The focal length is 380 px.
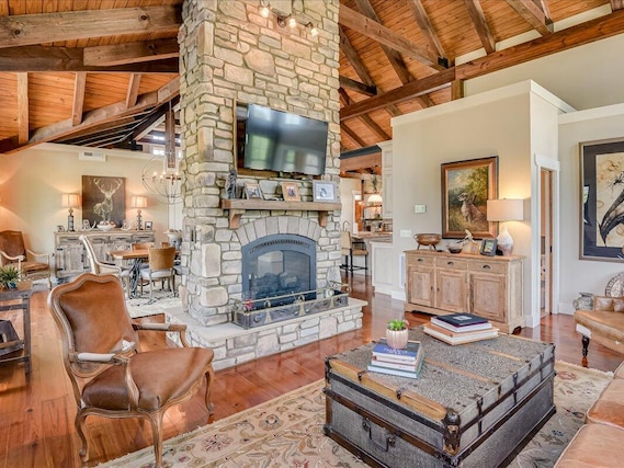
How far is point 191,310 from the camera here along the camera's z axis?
160 inches

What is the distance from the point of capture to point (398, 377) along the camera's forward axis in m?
2.02

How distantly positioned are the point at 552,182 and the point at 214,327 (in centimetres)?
500

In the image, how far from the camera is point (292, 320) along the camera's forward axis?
4036mm

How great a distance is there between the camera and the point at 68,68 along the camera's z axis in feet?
16.0

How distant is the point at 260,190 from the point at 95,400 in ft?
8.03

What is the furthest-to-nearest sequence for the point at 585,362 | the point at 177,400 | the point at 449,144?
the point at 449,144
the point at 585,362
the point at 177,400

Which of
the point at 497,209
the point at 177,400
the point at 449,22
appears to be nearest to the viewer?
the point at 177,400

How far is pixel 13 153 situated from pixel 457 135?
30.4ft

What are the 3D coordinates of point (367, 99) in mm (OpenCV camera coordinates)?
(1276, -3080, 8565)

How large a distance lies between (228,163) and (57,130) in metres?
5.52

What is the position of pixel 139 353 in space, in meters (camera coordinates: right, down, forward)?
(-1.21, 0.84, 2.63)

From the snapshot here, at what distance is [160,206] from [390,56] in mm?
7013

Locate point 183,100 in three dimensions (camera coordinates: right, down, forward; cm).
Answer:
(-142, -148, 415)

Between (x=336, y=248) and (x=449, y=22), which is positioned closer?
(x=336, y=248)

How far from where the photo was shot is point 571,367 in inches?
133

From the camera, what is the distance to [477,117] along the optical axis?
17.1 ft

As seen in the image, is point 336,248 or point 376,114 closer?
point 336,248

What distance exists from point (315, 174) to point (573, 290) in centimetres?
403

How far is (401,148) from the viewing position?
20.5 feet

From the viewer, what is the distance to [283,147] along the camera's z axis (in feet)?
13.8

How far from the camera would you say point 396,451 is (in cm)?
195

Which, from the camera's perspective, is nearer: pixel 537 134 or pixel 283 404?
pixel 283 404
